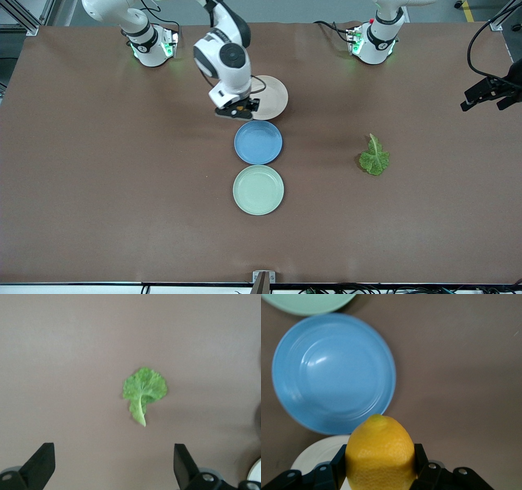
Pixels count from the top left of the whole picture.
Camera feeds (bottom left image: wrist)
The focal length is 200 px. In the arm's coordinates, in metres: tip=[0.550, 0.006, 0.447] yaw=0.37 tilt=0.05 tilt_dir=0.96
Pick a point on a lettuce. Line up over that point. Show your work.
Lettuce: at (143, 391)
Going straight down, the gripper lands at: (117, 390)
Offset right in the image ≈ 0.077 m
Offset up in the image ≈ -0.003 m
Image right, in the arm's axes = (cos(yaw), sin(yaw)) = (cos(0.37), sin(0.37)) = (0.932, 0.362)
Image up, in the arm's axes = (-sin(yaw), cos(yaw)) = (-0.362, 0.932)
Move = offset right * image right + offset up * image up = 0.077 * (0.932, 0.362) + (-0.003) * (-0.362, 0.932) = (0.073, 0.025) m
Goal = tip + move = (0.550, 0.006) + (0.073, 0.025) = (0.623, 0.031) m
Length of the move = sqrt(0.073^2 + 0.025^2) = 0.077 m
Lined up before moving (within 0.02 m)? 0.077 >= 0.02, so no
